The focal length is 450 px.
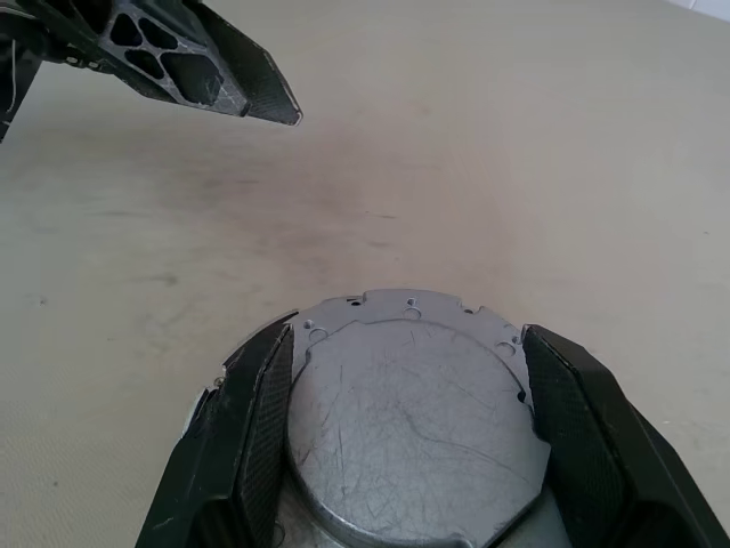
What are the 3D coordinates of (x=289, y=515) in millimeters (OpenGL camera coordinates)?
(-13, -44, -81)

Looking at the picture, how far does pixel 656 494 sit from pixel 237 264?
0.148m

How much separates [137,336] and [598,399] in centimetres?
13.6

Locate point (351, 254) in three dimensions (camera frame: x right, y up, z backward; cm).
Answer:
(-0.3, 0.8, -18.2)

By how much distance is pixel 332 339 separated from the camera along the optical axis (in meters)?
0.105

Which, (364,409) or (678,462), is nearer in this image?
(678,462)

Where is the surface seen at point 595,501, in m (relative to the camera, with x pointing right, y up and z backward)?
(0.036, -0.035, -0.068)

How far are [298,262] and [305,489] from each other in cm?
10.9

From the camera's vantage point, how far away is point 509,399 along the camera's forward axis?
94 millimetres

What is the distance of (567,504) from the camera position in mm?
76

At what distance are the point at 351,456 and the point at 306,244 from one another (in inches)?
4.48

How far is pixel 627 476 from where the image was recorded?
6.3 centimetres

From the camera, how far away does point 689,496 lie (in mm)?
61

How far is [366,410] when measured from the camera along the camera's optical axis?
8.9 cm

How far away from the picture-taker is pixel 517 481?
0.079m

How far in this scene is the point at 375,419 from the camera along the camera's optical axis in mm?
88

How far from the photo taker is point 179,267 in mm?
173

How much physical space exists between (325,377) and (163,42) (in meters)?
0.092

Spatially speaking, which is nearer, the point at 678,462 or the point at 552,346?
the point at 678,462
